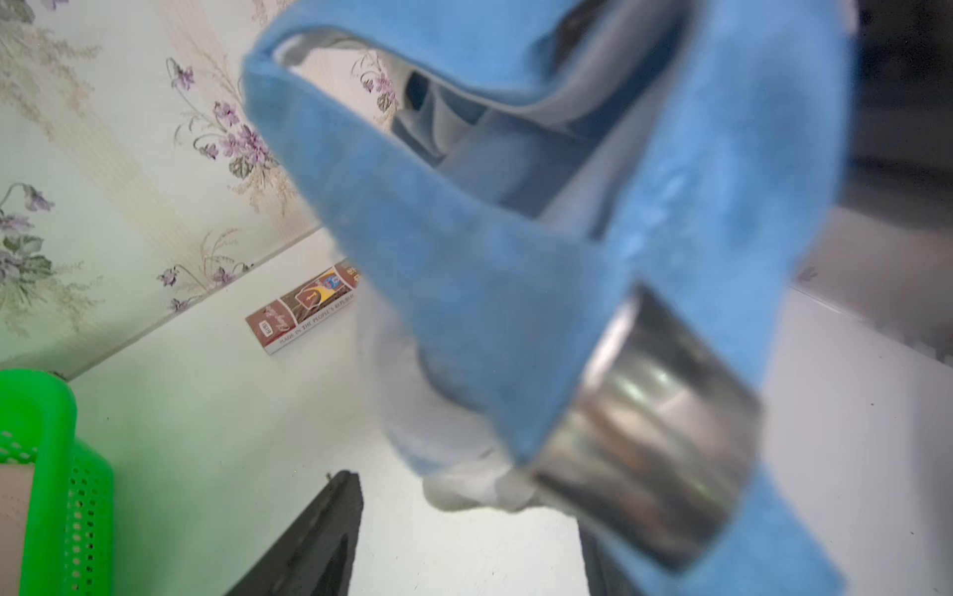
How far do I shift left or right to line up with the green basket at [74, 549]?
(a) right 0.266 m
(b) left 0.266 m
b
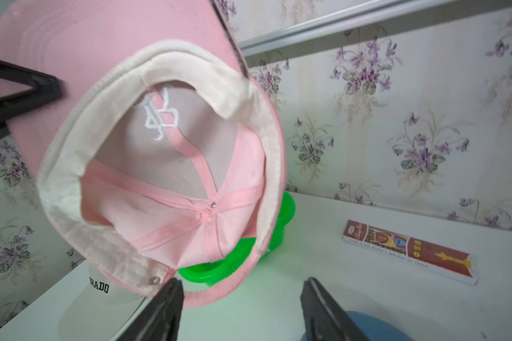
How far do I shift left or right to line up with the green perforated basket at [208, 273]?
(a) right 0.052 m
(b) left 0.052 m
b
